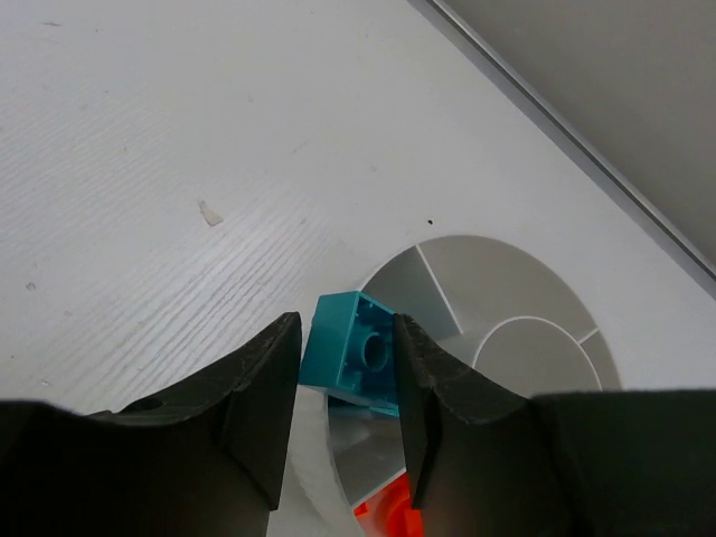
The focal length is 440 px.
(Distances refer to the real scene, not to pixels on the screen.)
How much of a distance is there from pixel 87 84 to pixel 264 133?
0.332ft

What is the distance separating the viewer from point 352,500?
0.146m

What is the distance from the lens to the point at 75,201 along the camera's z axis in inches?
8.90

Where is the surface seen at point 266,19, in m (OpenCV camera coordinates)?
(-0.067, -0.182, 0.309)

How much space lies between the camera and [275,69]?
299 millimetres

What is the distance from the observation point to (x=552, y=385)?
0.177 meters

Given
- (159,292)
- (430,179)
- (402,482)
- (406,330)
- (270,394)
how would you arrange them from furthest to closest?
(430,179) → (159,292) → (402,482) → (406,330) → (270,394)

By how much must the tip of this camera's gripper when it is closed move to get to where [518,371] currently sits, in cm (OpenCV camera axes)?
(7.2, 2.5, 3.5)

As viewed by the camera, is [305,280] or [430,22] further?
[430,22]

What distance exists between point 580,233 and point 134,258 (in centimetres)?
33.6

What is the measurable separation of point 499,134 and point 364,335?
0.283m

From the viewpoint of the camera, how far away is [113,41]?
26.0 centimetres

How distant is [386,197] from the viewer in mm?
302

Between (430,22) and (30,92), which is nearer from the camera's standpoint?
(30,92)

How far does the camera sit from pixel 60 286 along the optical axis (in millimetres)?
212

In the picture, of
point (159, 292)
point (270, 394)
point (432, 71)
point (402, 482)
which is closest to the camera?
point (270, 394)

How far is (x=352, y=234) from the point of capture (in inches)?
11.15

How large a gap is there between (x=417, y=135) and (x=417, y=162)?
0.024 m

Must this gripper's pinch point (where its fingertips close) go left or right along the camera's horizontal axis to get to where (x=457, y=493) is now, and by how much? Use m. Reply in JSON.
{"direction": "right", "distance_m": 0.019}

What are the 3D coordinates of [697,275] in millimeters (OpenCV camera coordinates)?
(343, 1, 441)

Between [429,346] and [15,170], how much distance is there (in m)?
0.233

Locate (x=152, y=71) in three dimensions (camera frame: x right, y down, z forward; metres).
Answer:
(-0.127, -0.124, 0.264)

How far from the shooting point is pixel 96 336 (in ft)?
0.696

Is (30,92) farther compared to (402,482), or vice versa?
(30,92)

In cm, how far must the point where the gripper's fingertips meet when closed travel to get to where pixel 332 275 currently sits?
12.2

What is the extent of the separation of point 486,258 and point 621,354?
8.36 inches

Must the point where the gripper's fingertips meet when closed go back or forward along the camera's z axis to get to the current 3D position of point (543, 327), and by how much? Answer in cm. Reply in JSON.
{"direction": "forward", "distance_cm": 2.0}
